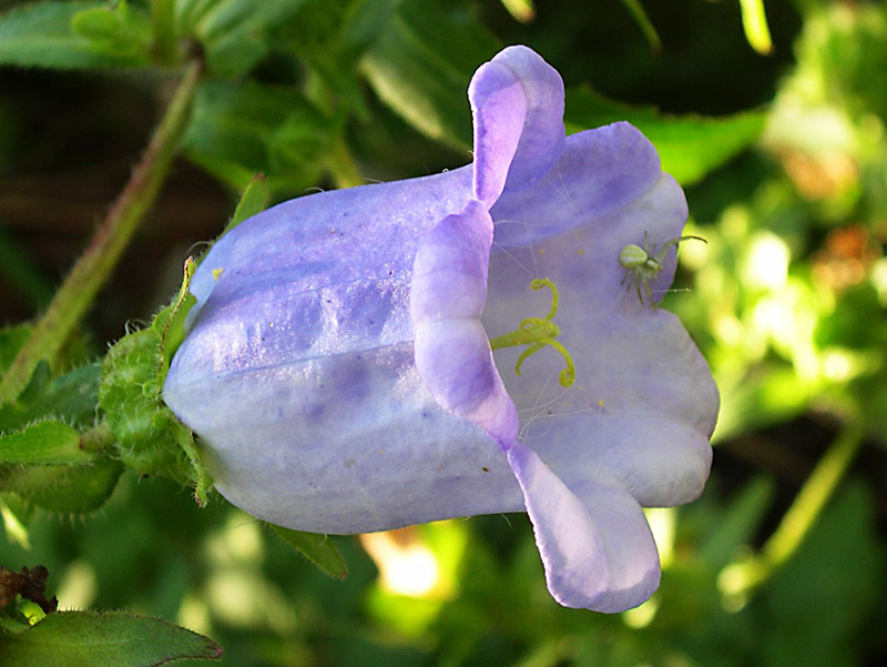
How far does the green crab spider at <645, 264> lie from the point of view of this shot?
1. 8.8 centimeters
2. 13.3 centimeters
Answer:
2. 13.3 centimeters
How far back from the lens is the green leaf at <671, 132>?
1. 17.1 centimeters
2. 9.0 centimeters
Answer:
1. 17.1 centimeters
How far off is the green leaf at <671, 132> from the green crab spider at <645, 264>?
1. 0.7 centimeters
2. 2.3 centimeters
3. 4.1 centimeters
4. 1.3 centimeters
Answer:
3. 4.1 centimeters
